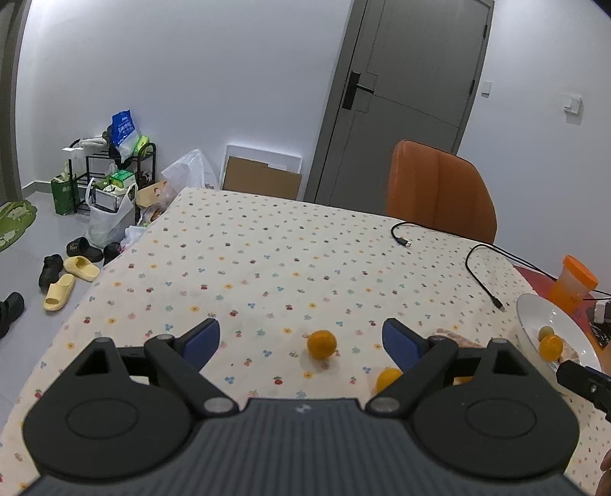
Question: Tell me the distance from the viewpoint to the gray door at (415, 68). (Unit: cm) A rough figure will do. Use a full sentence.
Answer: The gray door at (415, 68) is at a depth of 131 centimetres.

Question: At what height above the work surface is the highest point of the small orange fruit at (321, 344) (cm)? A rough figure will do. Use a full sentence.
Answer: The top of the small orange fruit at (321, 344) is 2 centimetres above the work surface.

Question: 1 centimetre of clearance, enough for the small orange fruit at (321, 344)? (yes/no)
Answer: no

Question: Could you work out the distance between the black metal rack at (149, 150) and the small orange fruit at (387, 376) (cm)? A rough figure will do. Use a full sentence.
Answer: The distance of the black metal rack at (149, 150) from the small orange fruit at (387, 376) is about 180 centimetres.

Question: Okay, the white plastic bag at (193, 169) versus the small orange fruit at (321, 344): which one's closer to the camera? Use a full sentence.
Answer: Of the small orange fruit at (321, 344) and the white plastic bag at (193, 169), the one nearer the lens is the small orange fruit.

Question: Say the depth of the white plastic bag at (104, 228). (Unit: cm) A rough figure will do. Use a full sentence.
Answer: Measured from the camera, the white plastic bag at (104, 228) is 130 centimetres away.

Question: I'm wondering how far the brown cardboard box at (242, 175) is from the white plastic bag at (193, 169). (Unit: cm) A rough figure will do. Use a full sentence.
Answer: The estimated distance from the brown cardboard box at (242, 175) to the white plastic bag at (193, 169) is 30 centimetres.

